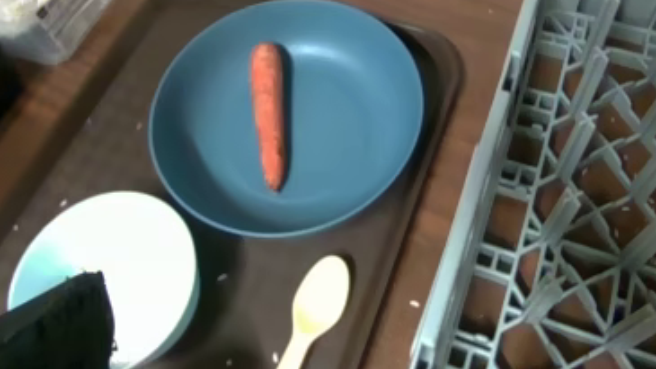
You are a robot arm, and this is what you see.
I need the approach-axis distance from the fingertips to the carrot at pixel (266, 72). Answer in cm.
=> Approx. 37.0 centimeters.
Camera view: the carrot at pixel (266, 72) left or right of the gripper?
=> Should be left.
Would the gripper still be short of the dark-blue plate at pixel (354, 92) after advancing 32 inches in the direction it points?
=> No
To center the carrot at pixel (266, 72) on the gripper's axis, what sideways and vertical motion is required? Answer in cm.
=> In the tool frame, pointing the fingers straight at the carrot at pixel (266, 72) calls for a shift of 9.6 centimeters left and 10.0 centimeters down.
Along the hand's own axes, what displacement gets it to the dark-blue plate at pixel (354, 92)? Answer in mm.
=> It's 25 millimeters left, 119 millimeters down and 374 millimeters forward.
